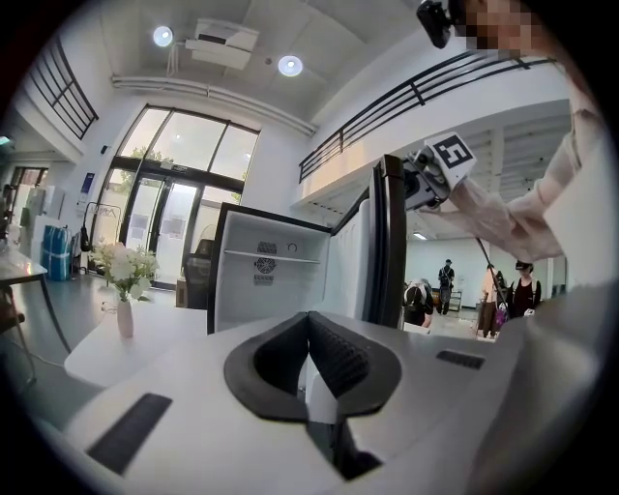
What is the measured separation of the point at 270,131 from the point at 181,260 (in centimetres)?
402.2

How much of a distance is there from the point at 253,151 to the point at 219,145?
0.938 metres

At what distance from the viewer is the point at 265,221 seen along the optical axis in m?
0.473

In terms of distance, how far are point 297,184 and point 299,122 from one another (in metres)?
1.861

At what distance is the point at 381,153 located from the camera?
1.507 meters

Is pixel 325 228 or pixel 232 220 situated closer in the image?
pixel 232 220

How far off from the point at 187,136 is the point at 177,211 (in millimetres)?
1995

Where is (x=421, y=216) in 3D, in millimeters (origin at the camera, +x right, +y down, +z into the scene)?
(3062, -692, 3313)

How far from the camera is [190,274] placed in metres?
1.018

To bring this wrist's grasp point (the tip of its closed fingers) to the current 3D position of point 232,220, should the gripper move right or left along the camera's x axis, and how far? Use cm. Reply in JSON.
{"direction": "left", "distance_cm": 25.7}

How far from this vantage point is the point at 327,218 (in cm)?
427.2

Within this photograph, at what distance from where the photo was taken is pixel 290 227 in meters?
0.532

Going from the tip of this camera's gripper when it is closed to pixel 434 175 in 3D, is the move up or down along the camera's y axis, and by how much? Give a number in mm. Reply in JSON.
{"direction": "up", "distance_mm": 166}

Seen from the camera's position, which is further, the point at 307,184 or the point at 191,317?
the point at 307,184

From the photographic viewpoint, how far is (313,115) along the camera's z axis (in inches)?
132.13

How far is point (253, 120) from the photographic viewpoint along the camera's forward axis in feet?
10.450

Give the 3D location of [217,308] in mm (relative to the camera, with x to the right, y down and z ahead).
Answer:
(-256, 191, 354)

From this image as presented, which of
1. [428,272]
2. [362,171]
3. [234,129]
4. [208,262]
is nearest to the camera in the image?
[208,262]

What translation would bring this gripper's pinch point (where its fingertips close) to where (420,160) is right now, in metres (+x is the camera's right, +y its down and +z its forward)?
(0.185, -0.192, 0.084)

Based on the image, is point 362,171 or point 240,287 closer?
point 240,287

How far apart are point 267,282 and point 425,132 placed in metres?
1.962

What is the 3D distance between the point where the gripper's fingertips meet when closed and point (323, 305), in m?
0.508

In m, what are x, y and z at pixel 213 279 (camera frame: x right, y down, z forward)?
(-0.261, 0.106, 0.358)

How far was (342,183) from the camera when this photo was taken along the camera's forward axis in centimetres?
224.8

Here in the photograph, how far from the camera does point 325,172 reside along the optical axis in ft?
8.149

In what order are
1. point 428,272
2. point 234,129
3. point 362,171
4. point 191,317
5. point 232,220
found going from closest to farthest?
point 232,220 < point 191,317 < point 362,171 < point 234,129 < point 428,272

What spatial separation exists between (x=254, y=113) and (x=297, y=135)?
4.581 ft
